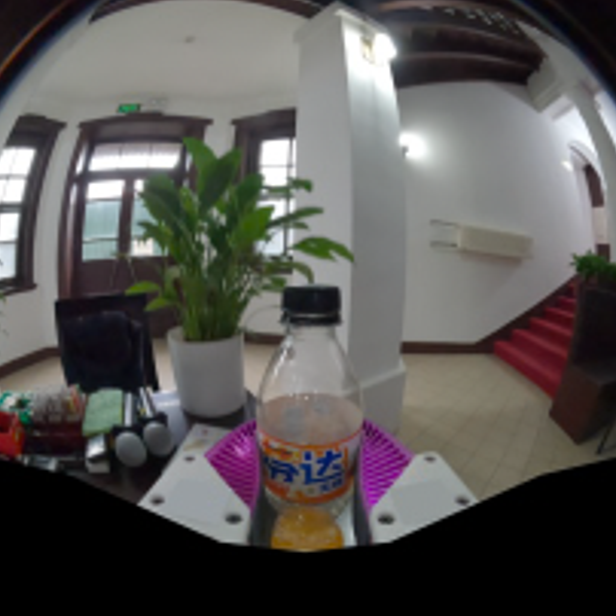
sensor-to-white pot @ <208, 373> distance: 0.4 m.
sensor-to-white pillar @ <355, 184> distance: 1.0 m.
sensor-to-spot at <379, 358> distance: 1.3 m.
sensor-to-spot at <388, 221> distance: 1.1 m.
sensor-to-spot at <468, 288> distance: 2.7 m.
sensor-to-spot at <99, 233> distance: 2.6 m.
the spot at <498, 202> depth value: 2.4 m.
